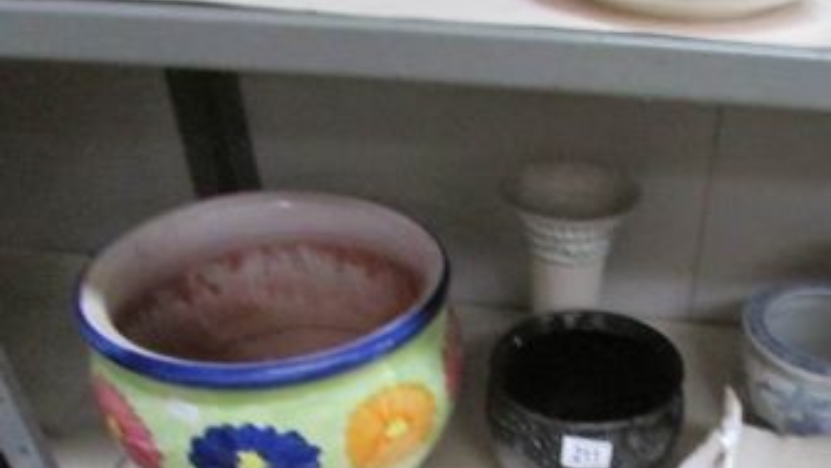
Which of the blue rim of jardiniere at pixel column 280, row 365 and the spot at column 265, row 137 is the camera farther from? The spot at column 265, row 137
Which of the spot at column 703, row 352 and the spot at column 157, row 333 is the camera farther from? The spot at column 703, row 352
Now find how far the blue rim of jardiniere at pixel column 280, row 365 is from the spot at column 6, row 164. 2.4 ft
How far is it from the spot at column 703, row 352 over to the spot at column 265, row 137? 1.9 ft
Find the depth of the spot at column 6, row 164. 4.9 ft
